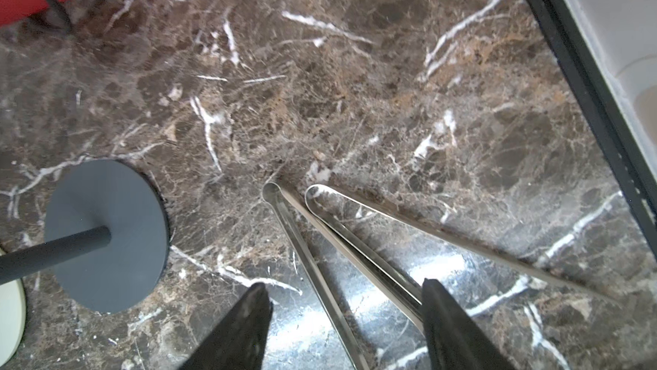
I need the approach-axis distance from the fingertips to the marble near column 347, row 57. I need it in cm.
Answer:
Around 16.5cm forward.
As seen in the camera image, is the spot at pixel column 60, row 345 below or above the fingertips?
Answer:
In the camera image, the spot at pixel column 60, row 345 is below the fingertips.
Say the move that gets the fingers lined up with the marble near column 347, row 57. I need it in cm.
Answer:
Correction is 0.0cm right and 5.8cm up.
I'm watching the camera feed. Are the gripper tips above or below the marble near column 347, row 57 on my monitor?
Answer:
In the photo, the gripper tips are below the marble near column 347, row 57.
